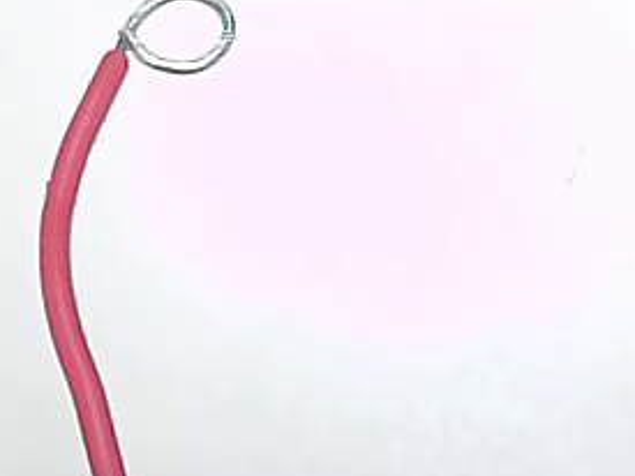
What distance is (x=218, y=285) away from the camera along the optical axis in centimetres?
25.2

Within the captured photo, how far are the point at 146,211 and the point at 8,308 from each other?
2.7 centimetres

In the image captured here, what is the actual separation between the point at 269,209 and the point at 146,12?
0.138 ft

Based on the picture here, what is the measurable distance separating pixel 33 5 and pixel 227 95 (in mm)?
38

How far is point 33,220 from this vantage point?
25.5 centimetres

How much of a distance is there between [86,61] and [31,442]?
0.067m

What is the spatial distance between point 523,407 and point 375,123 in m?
0.054

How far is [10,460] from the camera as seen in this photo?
23.9 cm

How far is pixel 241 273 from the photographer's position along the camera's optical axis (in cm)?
25.3

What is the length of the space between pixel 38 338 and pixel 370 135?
2.52 inches

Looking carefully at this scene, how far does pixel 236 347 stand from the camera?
0.814ft

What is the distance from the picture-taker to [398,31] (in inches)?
10.72

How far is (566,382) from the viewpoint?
0.248m

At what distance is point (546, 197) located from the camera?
261 mm

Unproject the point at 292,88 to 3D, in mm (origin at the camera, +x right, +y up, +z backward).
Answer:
(-4, 25, -267)

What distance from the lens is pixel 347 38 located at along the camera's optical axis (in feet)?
0.890

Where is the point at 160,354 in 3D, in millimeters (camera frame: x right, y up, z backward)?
(-24, -18, -247)

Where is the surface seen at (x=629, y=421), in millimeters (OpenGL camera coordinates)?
(49, -29, -246)
